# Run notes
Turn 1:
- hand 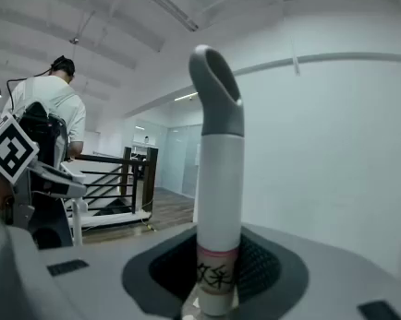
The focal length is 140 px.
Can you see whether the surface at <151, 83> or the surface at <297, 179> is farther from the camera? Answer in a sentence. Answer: I think the surface at <151, 83>.
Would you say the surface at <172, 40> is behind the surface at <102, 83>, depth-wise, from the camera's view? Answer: No
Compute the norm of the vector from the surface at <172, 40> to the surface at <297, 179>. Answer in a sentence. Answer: It's about 325 cm.
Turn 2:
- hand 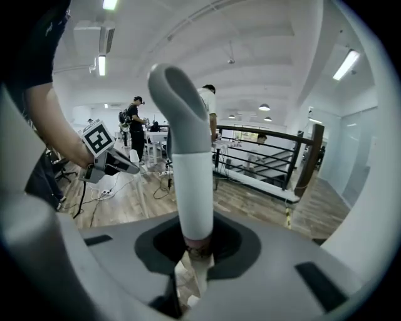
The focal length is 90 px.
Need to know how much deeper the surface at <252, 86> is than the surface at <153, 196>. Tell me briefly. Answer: Approximately 216 cm.
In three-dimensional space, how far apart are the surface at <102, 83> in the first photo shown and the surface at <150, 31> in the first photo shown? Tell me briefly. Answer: Close to 293 cm.
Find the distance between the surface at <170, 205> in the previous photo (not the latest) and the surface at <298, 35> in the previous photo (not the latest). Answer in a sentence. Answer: It comes to 373 cm.
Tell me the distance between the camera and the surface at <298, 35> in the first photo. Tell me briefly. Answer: About 85 cm from the camera.
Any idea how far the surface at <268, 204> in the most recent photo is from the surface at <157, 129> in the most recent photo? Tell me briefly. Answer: ~375 cm
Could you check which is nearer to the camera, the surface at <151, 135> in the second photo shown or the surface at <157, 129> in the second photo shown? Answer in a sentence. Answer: The surface at <151, 135> in the second photo shown is closer to the camera.
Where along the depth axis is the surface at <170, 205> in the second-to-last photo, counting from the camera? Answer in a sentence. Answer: The surface at <170, 205> in the second-to-last photo sits about 329 cm away.
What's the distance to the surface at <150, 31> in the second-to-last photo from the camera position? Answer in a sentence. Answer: Its depth is about 226 cm.
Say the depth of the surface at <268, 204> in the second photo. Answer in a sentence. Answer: That's 114 cm.
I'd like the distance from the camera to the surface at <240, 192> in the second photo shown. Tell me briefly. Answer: Depth: 143 cm.
